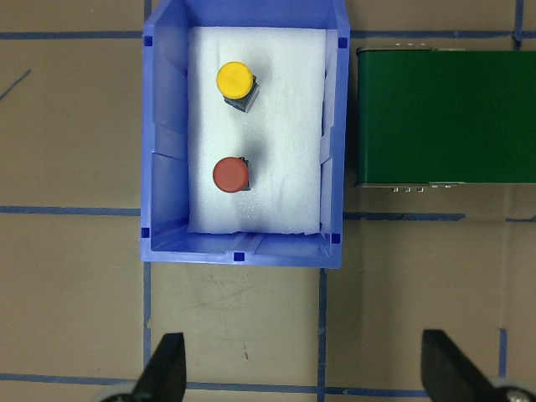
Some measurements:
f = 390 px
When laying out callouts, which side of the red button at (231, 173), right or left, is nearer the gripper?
Right

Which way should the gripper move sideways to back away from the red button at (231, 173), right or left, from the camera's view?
Right

